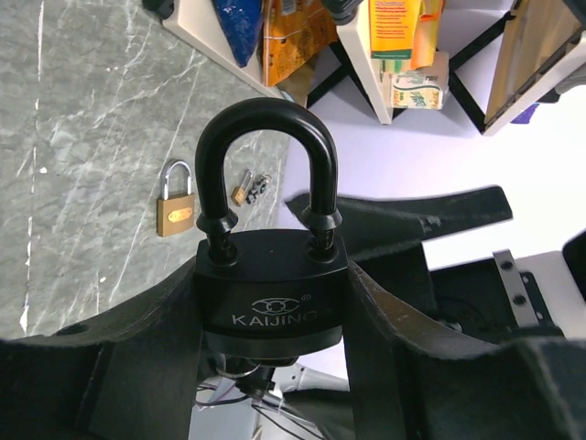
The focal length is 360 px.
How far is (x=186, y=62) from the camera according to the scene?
46.5cm

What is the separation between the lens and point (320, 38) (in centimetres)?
69.1

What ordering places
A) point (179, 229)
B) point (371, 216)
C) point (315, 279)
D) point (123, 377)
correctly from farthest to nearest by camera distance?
point (179, 229) → point (371, 216) → point (315, 279) → point (123, 377)

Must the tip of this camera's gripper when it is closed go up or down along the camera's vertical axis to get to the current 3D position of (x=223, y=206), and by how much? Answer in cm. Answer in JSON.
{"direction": "up", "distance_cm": 2.2}

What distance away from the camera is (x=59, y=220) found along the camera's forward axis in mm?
341

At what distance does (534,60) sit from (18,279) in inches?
23.74

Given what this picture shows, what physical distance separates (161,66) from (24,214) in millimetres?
227

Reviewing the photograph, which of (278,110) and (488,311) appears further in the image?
(488,311)

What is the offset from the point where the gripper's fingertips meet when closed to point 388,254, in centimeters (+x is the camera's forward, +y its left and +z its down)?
(6.9, -6.5, 0.2)

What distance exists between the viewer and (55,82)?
0.312m

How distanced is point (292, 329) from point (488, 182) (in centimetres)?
75.0

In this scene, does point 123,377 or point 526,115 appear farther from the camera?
point 526,115

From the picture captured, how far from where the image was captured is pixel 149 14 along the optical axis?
0.393 metres

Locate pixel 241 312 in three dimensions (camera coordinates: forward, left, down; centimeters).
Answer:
(11.9, 1.7, 3.0)

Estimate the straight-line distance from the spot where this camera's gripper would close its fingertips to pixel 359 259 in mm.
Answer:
85

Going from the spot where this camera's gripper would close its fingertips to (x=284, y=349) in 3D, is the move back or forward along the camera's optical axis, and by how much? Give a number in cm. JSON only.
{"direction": "back", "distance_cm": 2.5}

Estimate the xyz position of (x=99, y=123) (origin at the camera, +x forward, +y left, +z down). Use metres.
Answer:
(0.362, 0.196, -0.101)

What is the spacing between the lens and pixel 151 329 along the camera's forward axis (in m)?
0.081

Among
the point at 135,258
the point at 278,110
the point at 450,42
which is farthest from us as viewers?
the point at 450,42

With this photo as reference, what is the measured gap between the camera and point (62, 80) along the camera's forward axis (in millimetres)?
318

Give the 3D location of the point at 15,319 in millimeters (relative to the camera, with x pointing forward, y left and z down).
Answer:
(321, 250, 88)

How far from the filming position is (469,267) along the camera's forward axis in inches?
8.18

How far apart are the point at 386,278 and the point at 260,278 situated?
0.121 m

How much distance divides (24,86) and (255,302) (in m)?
0.303

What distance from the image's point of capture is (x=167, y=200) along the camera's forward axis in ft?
1.521

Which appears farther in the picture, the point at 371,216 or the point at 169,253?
the point at 169,253

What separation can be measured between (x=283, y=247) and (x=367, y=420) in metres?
0.059
